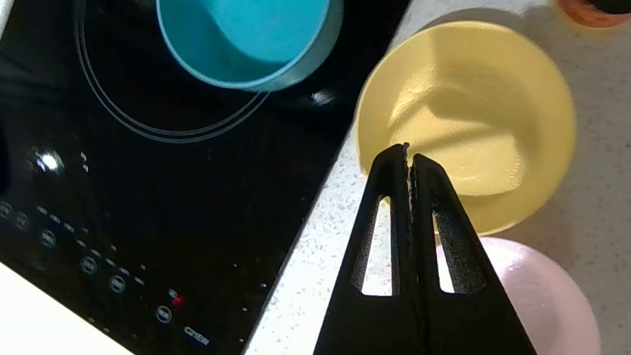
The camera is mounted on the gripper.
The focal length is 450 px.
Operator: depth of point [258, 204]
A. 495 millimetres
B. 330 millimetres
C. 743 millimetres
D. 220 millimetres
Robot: B. 330 millimetres
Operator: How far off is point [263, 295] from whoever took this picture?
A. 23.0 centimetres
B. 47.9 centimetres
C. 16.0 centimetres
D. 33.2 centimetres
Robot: D. 33.2 centimetres
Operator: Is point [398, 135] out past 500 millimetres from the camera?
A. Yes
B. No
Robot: B. No
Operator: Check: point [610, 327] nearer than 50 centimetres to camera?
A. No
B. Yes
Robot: B. Yes
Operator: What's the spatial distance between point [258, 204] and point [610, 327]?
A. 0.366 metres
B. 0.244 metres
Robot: B. 0.244 metres
